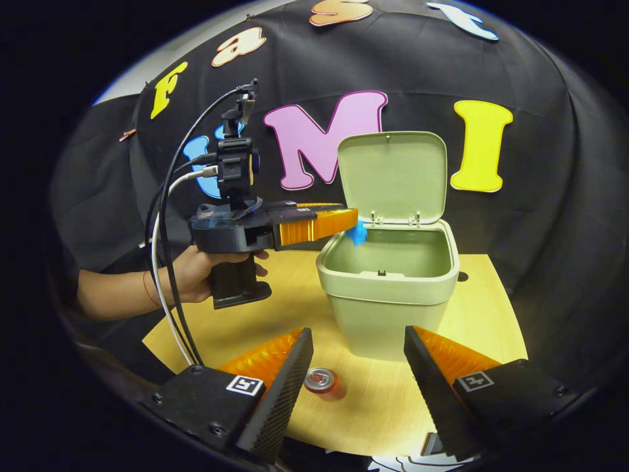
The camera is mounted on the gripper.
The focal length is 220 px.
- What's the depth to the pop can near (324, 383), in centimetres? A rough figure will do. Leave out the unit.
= 25
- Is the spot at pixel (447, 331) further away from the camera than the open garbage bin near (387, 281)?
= Yes
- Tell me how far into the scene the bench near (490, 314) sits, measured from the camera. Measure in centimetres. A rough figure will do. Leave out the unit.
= 36
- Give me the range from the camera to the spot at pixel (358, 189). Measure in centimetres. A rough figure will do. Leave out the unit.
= 39
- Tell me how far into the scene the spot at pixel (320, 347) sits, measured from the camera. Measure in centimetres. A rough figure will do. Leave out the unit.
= 43
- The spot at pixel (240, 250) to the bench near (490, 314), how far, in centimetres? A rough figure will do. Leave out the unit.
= 57
